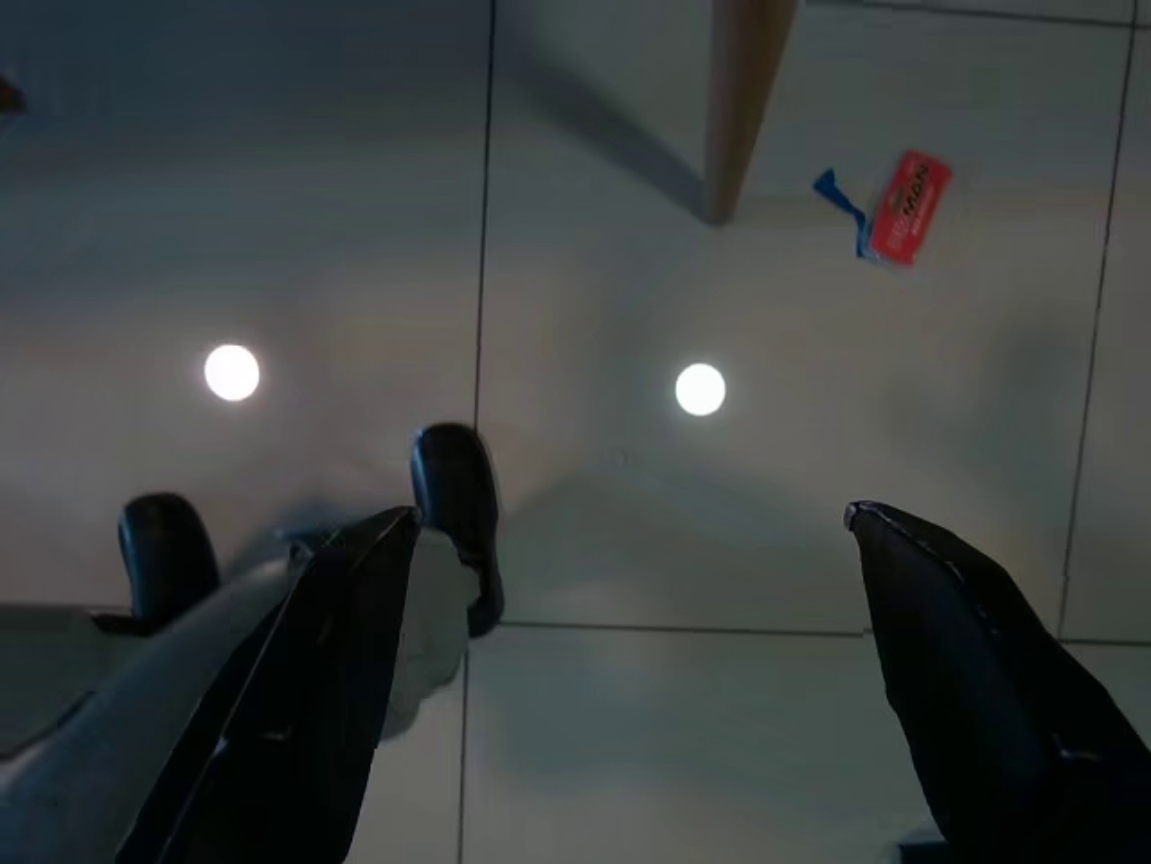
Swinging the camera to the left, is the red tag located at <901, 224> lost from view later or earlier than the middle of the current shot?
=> Earlier.
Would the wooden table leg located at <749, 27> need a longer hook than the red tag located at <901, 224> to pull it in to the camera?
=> No.
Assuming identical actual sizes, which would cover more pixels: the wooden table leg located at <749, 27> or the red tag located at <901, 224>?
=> The wooden table leg.
